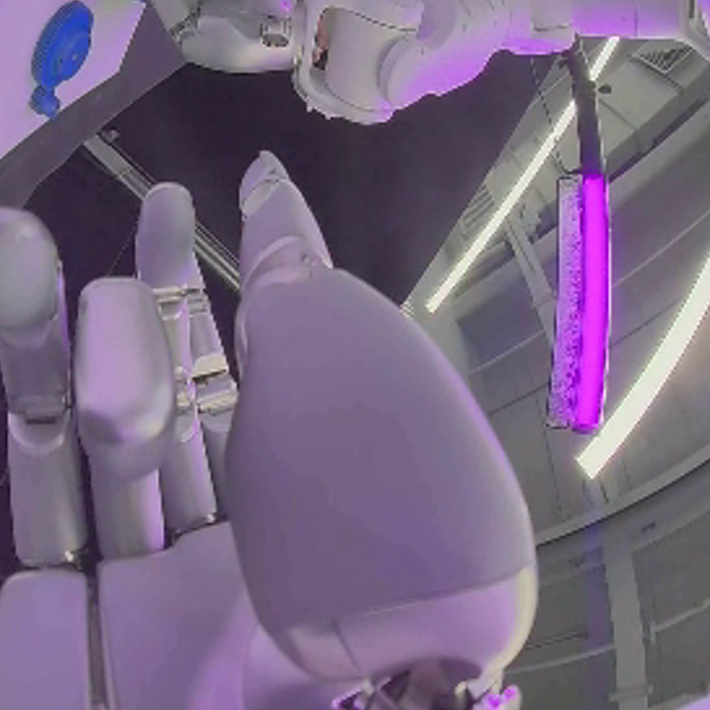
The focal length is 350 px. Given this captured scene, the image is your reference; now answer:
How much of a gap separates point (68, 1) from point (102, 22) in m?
0.08

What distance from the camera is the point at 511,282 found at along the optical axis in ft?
9.78

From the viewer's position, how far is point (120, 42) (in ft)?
0.91

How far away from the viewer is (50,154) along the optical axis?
0.28 metres

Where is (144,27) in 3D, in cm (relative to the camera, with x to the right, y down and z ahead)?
(-25.1, -33.2, 30.8)

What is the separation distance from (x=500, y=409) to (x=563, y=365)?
277.4 cm

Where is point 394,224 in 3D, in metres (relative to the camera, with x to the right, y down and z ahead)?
(0.165, -0.411, 1.381)

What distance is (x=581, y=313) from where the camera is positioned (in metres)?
0.60

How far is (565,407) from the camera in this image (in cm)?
58.9

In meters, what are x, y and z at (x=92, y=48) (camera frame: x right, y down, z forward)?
(-0.252, -0.246, 0.228)

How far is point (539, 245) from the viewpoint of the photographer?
9.290 ft

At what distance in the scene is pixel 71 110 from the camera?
0.888 ft

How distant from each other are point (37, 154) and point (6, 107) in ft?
0.43

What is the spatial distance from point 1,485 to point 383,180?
56.74 inches

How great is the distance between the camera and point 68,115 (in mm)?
273

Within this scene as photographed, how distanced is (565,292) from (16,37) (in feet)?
2.62

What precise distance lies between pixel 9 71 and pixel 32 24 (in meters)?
0.03

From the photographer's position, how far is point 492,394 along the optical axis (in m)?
3.18
